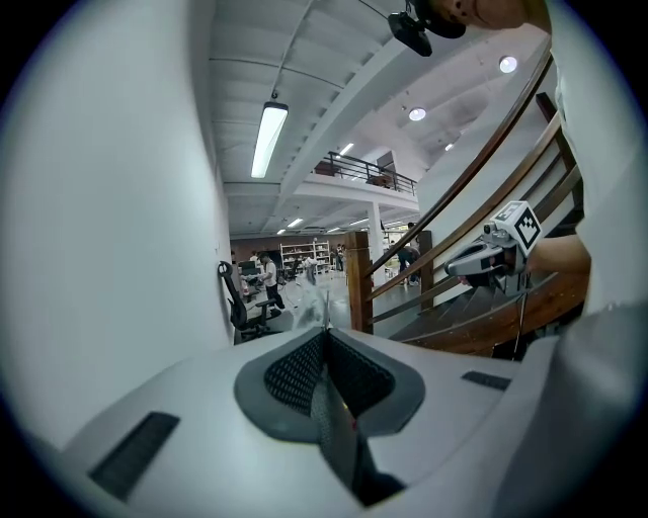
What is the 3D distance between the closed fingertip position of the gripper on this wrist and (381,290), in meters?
1.115

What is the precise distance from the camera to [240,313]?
1.516 m

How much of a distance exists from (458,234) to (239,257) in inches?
235.35

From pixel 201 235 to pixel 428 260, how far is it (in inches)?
62.95

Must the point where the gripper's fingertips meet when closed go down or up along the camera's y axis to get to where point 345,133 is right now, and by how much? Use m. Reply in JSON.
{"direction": "up", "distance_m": 1.311}

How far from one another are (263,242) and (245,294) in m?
3.795

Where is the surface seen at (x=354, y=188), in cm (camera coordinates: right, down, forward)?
(77.2, -163.3, 352.1)

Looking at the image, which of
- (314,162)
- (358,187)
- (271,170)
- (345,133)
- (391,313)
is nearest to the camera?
(391,313)

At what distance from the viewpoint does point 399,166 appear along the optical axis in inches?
192.35

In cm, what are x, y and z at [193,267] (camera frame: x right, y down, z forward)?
(-81.6, 7.8, 79.4)

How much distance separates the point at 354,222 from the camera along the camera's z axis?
5.144 m

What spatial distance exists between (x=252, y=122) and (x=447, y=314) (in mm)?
2680

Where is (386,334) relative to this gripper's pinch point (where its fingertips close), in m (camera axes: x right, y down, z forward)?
(0.831, 1.004, 1.708)

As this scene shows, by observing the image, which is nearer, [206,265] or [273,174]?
[206,265]

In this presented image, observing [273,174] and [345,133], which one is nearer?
[345,133]

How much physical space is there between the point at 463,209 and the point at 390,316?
5.433 feet

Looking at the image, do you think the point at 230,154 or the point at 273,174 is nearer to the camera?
the point at 230,154

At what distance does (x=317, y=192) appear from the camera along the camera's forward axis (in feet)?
10.149

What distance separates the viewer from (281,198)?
3.024 metres

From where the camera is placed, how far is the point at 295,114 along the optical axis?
3.964 feet

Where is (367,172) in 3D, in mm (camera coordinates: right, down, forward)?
(1285, -2440, 4081)

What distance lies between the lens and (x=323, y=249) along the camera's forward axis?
19.009ft

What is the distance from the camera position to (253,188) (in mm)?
2587

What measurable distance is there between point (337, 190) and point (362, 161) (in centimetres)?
157.3

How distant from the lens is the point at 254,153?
129.6 cm

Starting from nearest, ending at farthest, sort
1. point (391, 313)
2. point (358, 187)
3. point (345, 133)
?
point (391, 313) < point (345, 133) < point (358, 187)

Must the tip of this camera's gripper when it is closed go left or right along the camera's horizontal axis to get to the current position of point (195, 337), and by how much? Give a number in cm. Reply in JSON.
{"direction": "left", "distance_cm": 68.5}
